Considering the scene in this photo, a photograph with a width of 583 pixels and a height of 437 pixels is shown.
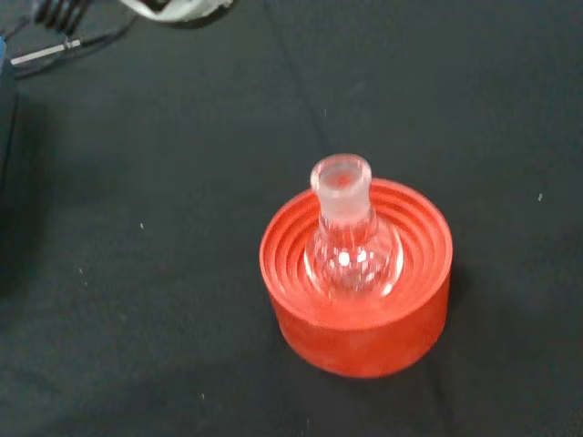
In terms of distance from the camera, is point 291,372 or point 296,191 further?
point 296,191

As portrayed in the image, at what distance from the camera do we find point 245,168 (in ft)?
1.316

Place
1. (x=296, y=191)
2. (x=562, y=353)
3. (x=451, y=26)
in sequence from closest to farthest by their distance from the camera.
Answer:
(x=562, y=353) < (x=296, y=191) < (x=451, y=26)

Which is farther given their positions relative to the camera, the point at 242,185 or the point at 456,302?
the point at 242,185

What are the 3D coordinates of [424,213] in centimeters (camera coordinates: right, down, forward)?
(6.7, -0.3, 28.4)

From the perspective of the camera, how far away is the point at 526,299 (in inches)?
11.65

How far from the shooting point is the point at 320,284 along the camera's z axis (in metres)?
0.276

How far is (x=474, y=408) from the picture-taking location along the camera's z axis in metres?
0.261

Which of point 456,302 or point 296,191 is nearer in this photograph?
point 456,302

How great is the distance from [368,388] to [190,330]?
10.5 centimetres

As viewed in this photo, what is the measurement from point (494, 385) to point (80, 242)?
0.883 feet

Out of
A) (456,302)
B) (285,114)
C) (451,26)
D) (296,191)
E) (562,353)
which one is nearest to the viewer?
(562,353)

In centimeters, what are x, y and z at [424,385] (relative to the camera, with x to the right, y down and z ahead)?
(6.4, 8.1, 27.2)

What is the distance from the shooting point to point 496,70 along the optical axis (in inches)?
17.12

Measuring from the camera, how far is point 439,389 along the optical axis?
27.0 centimetres

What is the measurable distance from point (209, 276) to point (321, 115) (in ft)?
0.539

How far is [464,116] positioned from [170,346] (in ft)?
0.845

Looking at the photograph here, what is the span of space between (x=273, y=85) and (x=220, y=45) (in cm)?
9.0

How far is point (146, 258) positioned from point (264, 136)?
132 mm

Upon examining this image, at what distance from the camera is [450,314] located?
297mm

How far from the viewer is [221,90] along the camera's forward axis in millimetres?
473

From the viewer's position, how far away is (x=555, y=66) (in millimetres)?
427

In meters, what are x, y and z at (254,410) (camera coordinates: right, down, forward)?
(-0.020, 0.095, 0.277)
